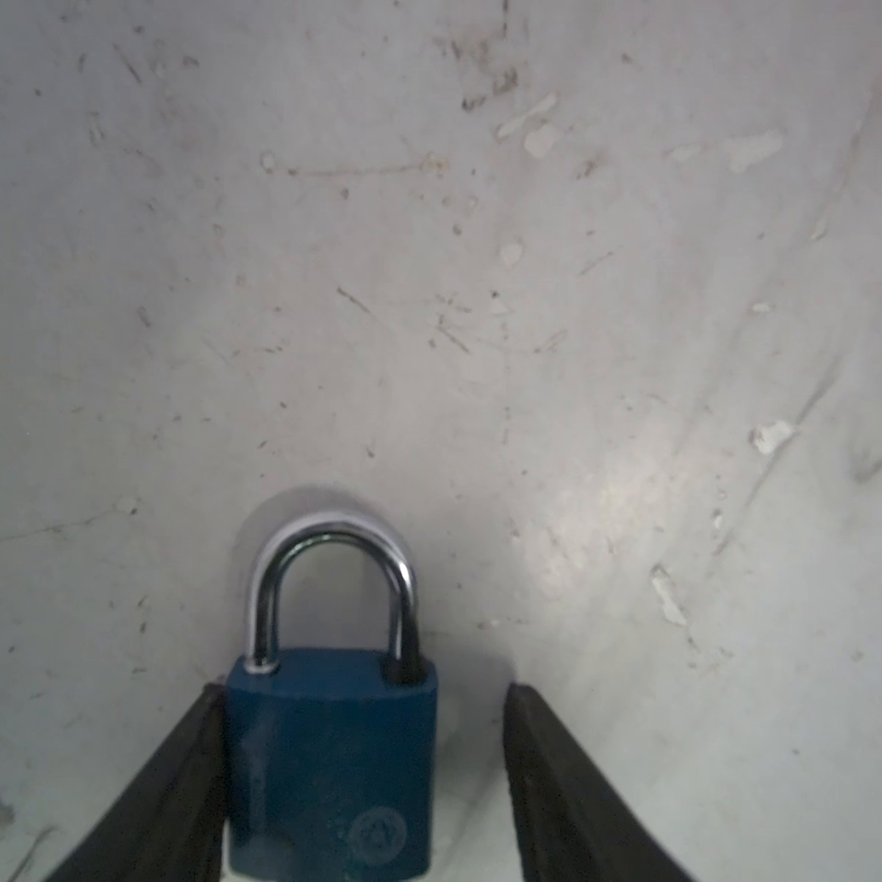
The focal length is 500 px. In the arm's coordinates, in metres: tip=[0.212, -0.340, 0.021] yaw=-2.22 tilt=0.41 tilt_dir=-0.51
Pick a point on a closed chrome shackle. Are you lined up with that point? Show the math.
Closed chrome shackle: pixel (333, 535)
Spot straight below the gripper: (372, 721)
Offset right in the image ≈ -0.007 m
Offset up in the image ≈ 0.034 m
Image right, in the arm's axes = (cos(yaw), sin(yaw)) = (cos(-2.22), sin(-2.22)) = (-0.605, -0.797)
Image up, in the arm's axes = (-sin(yaw), cos(yaw)) = (0.797, -0.605)
Move = offset right × image right + offset up × image up = -0.007 × (-0.605, -0.797) + 0.034 × (0.797, -0.605) = (0.031, -0.015) m
New position = tip + move = (0.212, -0.340) + (0.031, -0.015) = (0.243, -0.355) m
Length of the move = √(0.031² + (-0.015)²) = 0.034 m
Lined up (within 0.02 m)? 0.034 ≥ 0.02, so no
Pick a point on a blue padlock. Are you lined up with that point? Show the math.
Blue padlock: pixel (333, 763)
Spot straight below the gripper: (372, 721)
Offset right in the image ≈ -0.006 m
Offset up in the image ≈ 0.001 m
Image right, in the arm's axes = (cos(yaw), sin(yaw)) = (cos(-2.22), sin(-2.22)) = (-0.605, -0.797)
Image up, in the arm's axes = (-sin(yaw), cos(yaw)) = (0.797, -0.605)
Move = offset right × image right + offset up × image up = -0.006 × (-0.605, -0.797) + 0.001 × (0.797, -0.605) = (0.004, 0.004) m
New position = tip + move = (0.212, -0.340) + (0.004, 0.004) = (0.216, -0.336) m
Length of the move = √(0.004² + 0.004²) = 0.006 m
Lined up (within 0.02 m)? 0.006 < 0.02, so yes
